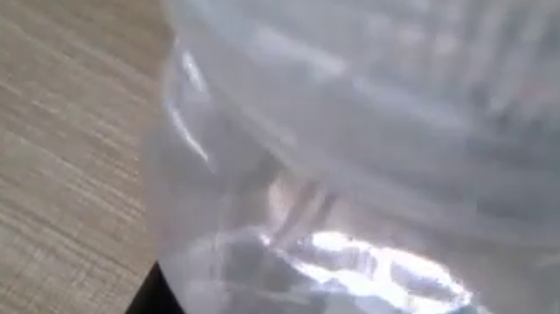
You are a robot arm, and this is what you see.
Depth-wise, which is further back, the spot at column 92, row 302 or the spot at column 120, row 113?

spot at column 120, row 113

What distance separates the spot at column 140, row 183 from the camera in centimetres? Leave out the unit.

22.1

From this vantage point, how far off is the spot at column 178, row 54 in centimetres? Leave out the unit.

24.5

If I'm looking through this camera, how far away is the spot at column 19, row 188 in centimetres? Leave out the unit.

22.0

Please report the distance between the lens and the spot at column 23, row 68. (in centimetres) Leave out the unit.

24.2

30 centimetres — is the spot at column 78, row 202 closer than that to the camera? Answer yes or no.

yes

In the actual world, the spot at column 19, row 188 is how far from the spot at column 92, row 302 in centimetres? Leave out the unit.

5.4

